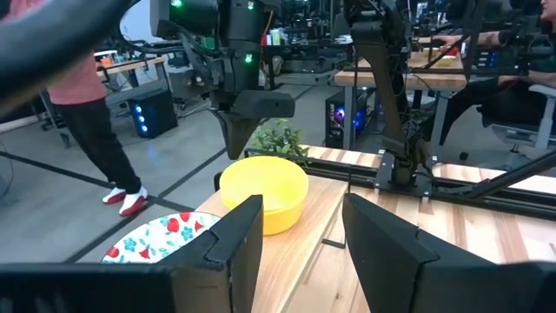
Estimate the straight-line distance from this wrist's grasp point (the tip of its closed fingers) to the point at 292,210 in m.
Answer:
0.251

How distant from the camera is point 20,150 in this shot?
3243mm

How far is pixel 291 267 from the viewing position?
321 mm

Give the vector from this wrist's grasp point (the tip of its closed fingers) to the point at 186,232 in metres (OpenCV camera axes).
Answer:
(-0.107, 0.057, 0.181)

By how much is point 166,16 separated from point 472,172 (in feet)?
2.545

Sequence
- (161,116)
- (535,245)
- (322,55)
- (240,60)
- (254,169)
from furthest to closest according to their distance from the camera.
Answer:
(322,55) → (161,116) → (535,245) → (254,169) → (240,60)

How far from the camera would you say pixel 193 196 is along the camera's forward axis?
218.0 cm

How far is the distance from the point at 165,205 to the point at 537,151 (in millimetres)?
2706

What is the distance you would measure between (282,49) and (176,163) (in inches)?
103.58

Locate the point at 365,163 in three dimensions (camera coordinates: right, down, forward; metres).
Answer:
(0.240, 0.013, 0.790)

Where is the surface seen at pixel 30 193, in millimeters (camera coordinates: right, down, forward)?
(-2144, 293, 2397)

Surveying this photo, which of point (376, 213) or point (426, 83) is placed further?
point (426, 83)

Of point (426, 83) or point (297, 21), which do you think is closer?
point (426, 83)

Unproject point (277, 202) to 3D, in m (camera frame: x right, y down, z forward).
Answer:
(-0.003, 0.058, 0.385)

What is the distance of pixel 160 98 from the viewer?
10.608ft

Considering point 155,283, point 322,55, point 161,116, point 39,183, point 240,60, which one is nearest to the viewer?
point 155,283

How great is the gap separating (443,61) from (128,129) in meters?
3.505

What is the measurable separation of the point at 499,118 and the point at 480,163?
1.413 feet

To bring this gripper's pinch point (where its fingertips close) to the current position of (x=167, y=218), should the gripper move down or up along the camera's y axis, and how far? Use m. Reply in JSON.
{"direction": "down", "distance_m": 0.041}

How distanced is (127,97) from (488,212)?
11.094ft

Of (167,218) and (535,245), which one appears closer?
(167,218)

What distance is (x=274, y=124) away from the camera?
0.723m

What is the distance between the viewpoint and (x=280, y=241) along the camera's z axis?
0.361 metres

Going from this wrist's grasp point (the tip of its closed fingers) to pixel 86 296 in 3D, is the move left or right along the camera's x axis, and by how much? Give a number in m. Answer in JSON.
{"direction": "left", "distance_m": 0.035}

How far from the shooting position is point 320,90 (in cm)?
451.5

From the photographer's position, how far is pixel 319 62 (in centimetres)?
452.7

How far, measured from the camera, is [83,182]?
8.233ft
